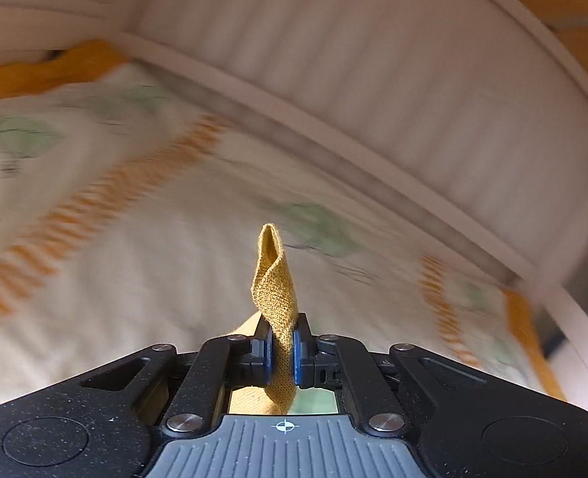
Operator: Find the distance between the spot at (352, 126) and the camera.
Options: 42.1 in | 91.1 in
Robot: 42.1 in
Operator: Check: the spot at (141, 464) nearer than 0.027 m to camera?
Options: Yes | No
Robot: No
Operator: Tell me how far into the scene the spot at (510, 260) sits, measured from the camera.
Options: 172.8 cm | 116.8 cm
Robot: 116.8 cm
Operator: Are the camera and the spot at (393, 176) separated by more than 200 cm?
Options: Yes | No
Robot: No
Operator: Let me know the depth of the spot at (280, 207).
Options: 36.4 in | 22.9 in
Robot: 36.4 in
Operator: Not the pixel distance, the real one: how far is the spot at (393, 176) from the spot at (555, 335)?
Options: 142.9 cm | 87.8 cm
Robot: 87.8 cm
